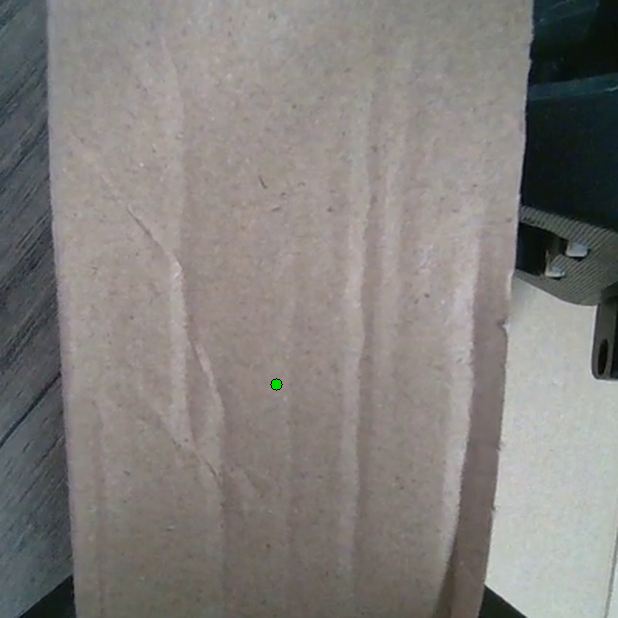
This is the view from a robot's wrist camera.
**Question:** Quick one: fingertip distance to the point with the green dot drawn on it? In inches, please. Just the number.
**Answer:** 1.8

